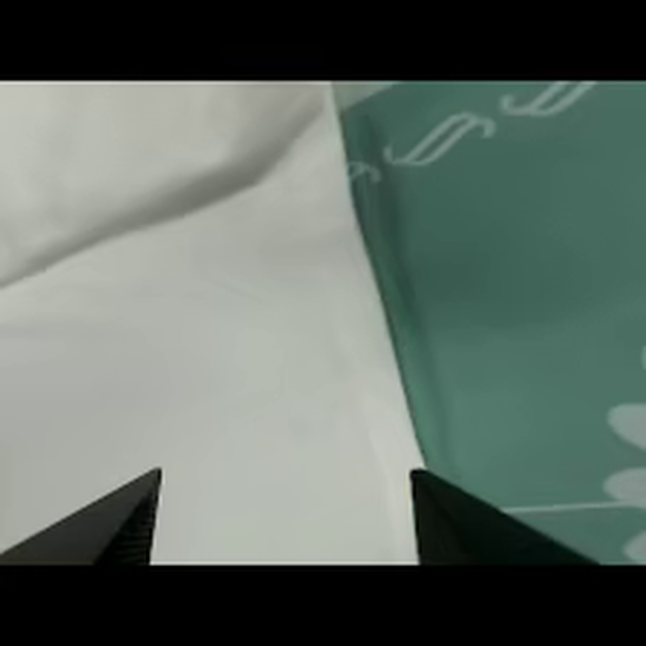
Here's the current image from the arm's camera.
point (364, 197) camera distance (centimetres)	22.1
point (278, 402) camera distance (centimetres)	26.7
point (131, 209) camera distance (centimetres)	27.8
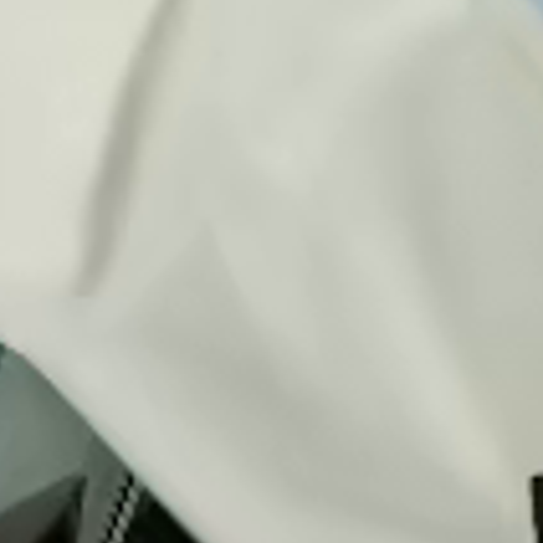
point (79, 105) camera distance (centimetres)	39.2
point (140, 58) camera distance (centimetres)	39.2
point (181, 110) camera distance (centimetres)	39.8
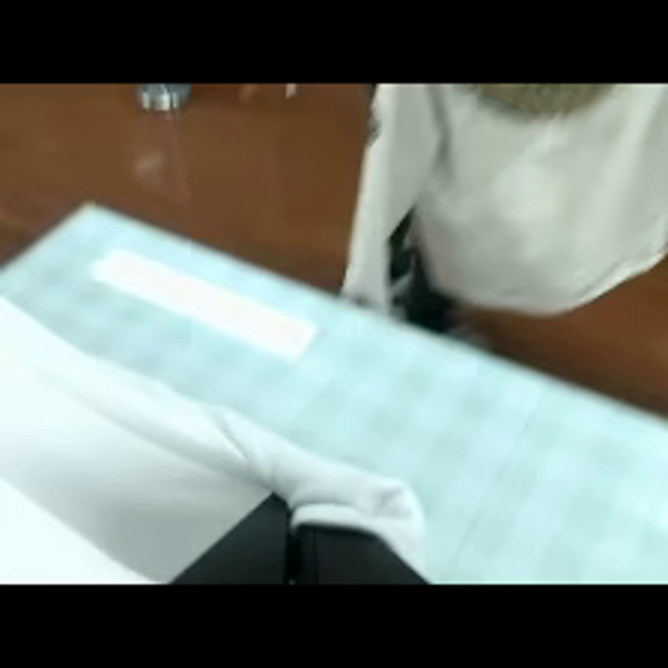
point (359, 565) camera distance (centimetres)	13.9
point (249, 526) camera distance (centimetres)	16.1
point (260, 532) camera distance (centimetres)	15.7
